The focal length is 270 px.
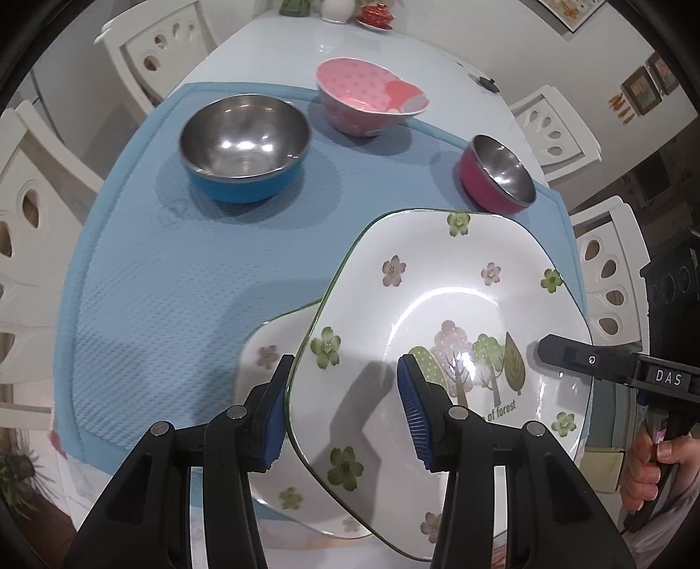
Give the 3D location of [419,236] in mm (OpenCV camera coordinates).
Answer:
(39, -31, 137)

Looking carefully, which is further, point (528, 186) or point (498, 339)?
point (528, 186)

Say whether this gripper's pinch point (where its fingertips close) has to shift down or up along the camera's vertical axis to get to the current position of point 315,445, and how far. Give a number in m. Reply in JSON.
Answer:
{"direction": "down", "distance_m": 0.027}

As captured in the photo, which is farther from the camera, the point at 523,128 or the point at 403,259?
the point at 523,128

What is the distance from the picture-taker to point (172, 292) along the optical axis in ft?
0.624

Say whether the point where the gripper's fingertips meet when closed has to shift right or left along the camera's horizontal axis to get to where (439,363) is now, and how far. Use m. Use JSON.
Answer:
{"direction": "right", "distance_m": 0.053}

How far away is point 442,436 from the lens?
70mm

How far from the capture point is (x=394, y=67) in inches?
16.06

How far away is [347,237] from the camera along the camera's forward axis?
0.813 feet

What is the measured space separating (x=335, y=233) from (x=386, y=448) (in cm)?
18.6

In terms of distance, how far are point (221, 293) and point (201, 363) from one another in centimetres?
5.8

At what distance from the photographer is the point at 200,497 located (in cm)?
14.3

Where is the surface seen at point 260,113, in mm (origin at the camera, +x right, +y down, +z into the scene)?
(-84, -180, 213)

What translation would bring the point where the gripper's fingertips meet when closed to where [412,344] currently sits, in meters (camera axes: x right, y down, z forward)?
(0.036, -0.009, 0.009)

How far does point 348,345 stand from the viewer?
11.7 centimetres

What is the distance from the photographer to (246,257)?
0.216 meters

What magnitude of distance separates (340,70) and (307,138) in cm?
16.8

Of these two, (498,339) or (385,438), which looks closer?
(385,438)

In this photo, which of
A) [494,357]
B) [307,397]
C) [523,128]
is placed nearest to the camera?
[307,397]

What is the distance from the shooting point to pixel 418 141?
1.057ft

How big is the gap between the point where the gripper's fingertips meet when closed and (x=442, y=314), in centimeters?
6.4

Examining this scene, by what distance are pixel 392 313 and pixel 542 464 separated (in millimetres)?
100

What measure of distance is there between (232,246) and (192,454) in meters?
0.184

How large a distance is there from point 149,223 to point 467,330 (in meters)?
0.276

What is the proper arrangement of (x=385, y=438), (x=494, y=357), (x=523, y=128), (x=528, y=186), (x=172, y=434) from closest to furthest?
(x=172, y=434) → (x=385, y=438) → (x=494, y=357) → (x=528, y=186) → (x=523, y=128)

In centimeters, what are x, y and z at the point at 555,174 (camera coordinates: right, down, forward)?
(53.3, -30.6, 47.8)

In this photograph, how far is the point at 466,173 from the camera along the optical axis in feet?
0.981
